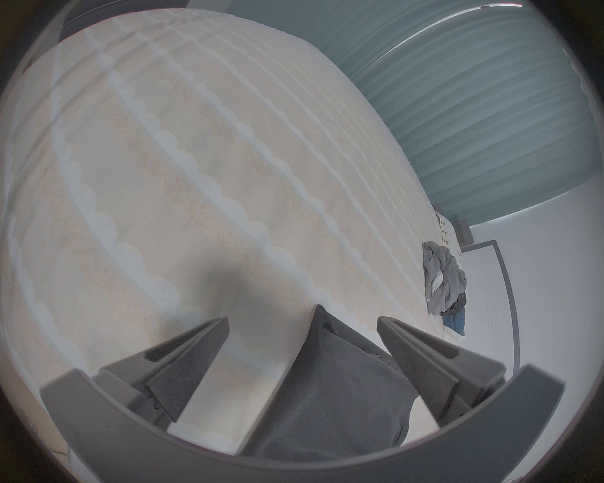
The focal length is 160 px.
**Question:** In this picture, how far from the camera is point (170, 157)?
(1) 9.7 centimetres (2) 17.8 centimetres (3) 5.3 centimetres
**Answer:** (1) 9.7 centimetres

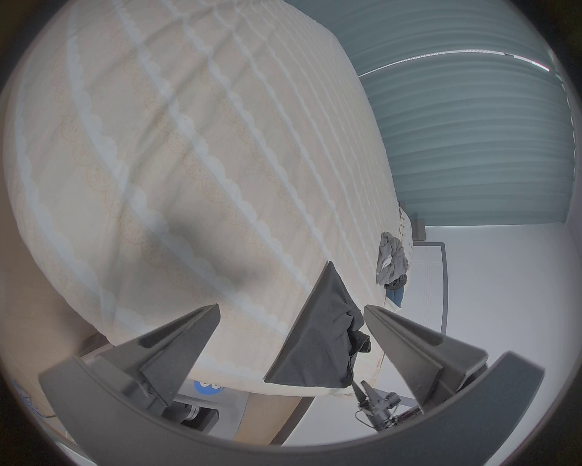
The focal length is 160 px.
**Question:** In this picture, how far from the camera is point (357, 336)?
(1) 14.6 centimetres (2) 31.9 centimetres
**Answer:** (2) 31.9 centimetres

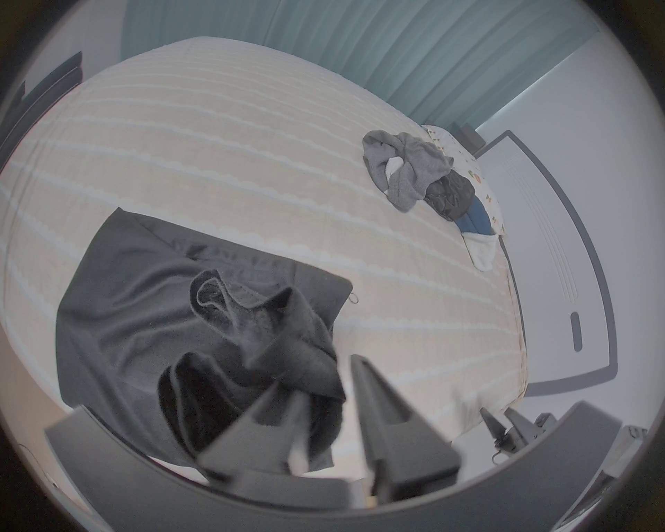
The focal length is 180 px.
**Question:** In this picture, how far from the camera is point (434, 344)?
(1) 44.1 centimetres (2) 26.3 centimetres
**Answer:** (2) 26.3 centimetres

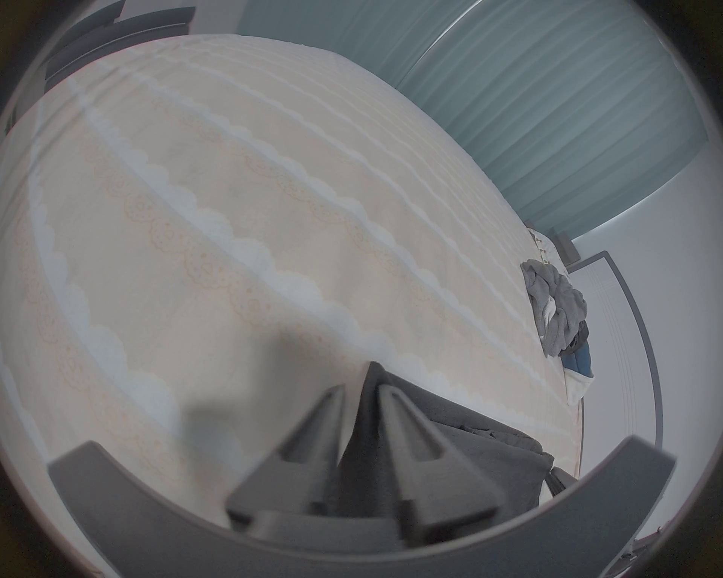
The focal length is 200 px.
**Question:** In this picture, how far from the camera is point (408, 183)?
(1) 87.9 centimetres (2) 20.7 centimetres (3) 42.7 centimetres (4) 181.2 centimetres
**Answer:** (2) 20.7 centimetres

